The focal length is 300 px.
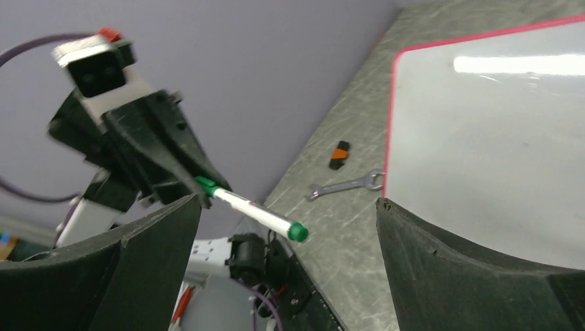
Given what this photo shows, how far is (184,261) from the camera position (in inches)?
5.15

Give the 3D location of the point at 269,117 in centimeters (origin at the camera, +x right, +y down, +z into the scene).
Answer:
(-7.9, -12.9, 83.2)

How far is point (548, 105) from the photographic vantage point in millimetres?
307

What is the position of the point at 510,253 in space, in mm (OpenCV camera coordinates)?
(250, 105, 347)

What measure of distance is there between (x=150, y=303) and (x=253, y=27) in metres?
0.741

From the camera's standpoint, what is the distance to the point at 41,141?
2.042ft

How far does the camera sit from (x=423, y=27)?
73.7 centimetres

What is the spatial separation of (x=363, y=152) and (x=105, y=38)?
0.530 m

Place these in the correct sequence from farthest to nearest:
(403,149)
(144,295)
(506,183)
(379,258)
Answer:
(379,258)
(403,149)
(506,183)
(144,295)

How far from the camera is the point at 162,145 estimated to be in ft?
0.840

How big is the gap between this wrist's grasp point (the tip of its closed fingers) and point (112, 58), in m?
0.214

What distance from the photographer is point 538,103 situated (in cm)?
31.4

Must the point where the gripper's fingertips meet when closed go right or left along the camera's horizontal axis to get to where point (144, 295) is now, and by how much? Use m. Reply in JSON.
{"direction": "left", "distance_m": 0.045}

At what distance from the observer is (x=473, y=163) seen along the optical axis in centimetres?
38.0

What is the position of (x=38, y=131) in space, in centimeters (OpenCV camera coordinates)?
(-53.8, -6.8, 61.4)

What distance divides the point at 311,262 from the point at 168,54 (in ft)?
1.841

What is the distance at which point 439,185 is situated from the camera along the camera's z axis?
0.424m

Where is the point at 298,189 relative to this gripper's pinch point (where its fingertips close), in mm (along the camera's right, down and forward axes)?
(7, 49, 638)

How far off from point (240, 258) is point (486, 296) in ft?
1.784

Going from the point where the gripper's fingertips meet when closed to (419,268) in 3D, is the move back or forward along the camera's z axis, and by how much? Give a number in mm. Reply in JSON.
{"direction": "back", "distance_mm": 55}

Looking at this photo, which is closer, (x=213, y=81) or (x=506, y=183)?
(x=506, y=183)

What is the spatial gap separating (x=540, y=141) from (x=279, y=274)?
1.628 ft

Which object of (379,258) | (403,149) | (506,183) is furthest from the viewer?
(379,258)

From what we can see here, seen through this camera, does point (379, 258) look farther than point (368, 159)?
No

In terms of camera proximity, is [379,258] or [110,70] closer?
[110,70]

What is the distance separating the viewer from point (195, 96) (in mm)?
733

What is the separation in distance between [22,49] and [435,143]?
74.4 cm
